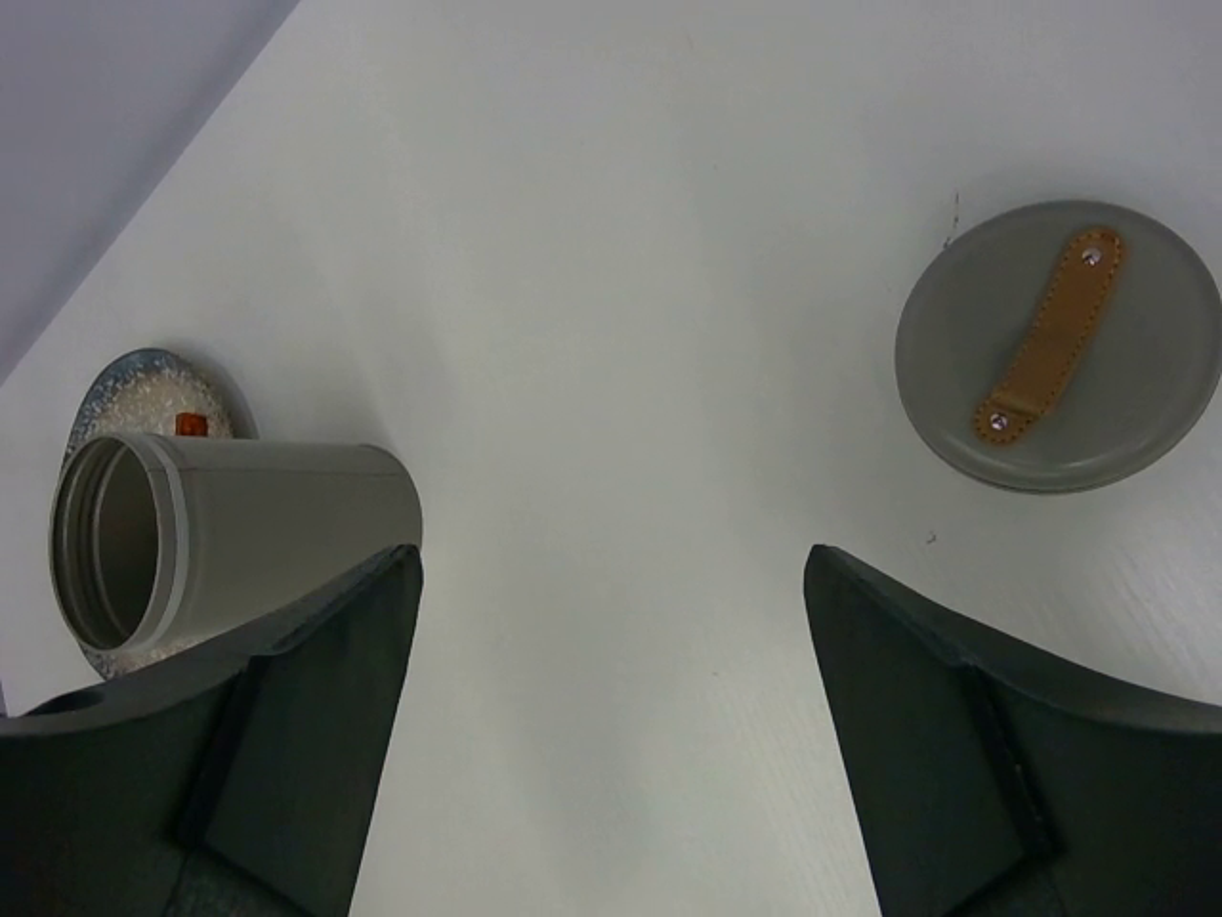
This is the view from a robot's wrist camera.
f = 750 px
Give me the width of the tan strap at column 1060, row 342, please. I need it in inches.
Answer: 0.8 in
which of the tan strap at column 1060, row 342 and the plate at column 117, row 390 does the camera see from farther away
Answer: The plate
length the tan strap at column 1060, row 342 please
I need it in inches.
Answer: 3.3 in
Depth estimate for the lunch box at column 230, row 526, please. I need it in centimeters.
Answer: 35.0 cm
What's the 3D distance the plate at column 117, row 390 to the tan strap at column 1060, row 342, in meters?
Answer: 0.670 m
